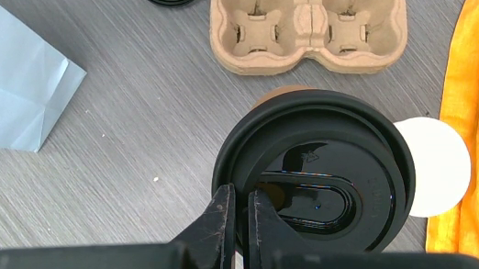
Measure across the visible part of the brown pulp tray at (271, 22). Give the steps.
Actual span ≈ 21.2 cm
Opposite edges: (210, 22), (406, 22)
Apparent span = 406 − 210 = 196 px
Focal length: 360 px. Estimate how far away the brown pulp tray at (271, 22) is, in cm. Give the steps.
Distance from the camera = focal length × actual span / apparent span = 360 × 21.2 / 196 = 38.9 cm
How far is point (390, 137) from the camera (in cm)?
14.8
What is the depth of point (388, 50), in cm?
39.8
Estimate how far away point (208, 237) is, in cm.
8.9
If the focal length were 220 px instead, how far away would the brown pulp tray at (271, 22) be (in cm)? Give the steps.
Distance from the camera = focal length × actual span / apparent span = 220 × 21.2 / 196 = 23.8 cm
